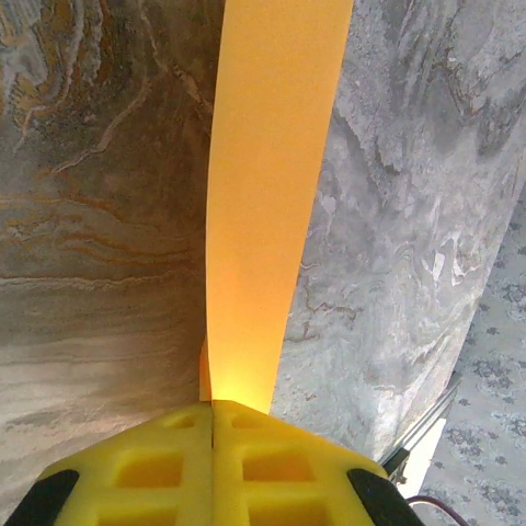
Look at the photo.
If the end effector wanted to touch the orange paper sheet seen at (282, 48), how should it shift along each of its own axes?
right by 0.020 meters / up by 0.074 meters / forward by 0.065 meters
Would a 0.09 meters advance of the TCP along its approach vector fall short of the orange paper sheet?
no
